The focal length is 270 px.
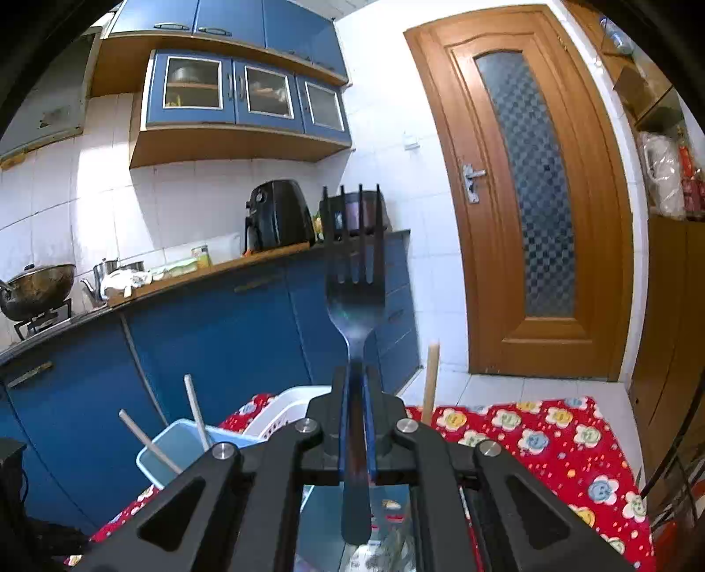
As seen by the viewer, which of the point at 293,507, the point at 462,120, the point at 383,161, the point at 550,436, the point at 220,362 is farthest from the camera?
the point at 383,161

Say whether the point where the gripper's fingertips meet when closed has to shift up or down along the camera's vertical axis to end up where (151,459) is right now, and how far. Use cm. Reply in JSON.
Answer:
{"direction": "down", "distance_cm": 7.8}

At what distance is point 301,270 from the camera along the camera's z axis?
2.717ft

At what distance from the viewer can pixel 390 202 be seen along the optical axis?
134.6cm

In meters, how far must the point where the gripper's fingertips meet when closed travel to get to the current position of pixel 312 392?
0.196

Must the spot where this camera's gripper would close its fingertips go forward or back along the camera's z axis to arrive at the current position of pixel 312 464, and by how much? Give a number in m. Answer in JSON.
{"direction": "back", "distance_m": 0.062}

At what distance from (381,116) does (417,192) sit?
489mm

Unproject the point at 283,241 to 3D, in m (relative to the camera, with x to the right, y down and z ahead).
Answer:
(-0.259, -0.238, 0.962)

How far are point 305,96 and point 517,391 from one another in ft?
5.853

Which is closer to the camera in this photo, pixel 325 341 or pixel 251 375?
pixel 251 375

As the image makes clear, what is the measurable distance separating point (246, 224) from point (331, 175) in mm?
789

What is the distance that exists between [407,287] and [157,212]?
1245 mm

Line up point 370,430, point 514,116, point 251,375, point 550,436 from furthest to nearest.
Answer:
point 514,116
point 251,375
point 550,436
point 370,430

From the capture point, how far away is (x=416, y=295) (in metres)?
1.434

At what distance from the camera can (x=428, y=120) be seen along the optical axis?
1.061 meters

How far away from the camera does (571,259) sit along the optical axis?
88.0 cm

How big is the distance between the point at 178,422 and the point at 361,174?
1.480m

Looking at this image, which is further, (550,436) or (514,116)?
(514,116)

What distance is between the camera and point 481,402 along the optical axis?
1.107 metres

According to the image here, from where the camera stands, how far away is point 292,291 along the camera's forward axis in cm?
80.2

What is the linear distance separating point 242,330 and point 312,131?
1001mm

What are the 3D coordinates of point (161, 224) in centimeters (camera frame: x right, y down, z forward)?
(-78.9, -33.5, 87.3)

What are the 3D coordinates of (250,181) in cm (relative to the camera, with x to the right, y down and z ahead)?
(-52.6, -63.4, 120.1)

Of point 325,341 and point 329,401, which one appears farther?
point 325,341

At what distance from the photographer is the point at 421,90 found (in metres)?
1.008

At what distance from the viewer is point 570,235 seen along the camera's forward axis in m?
0.853

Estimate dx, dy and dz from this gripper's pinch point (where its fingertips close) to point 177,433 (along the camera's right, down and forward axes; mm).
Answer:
(-142, 66, 36)
